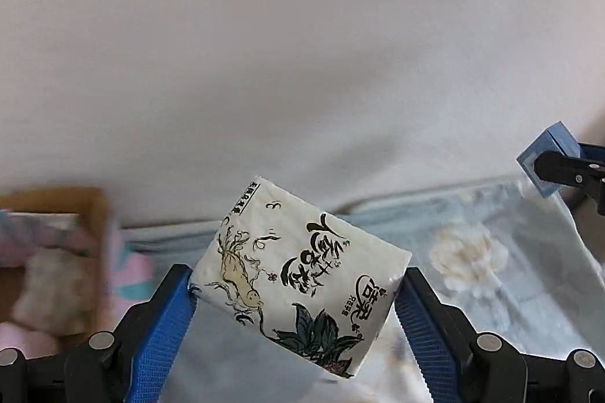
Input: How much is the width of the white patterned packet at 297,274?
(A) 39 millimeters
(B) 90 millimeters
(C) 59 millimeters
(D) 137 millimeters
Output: (C) 59 millimeters
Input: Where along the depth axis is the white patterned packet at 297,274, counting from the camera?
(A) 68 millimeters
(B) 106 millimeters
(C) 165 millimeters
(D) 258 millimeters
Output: (B) 106 millimeters
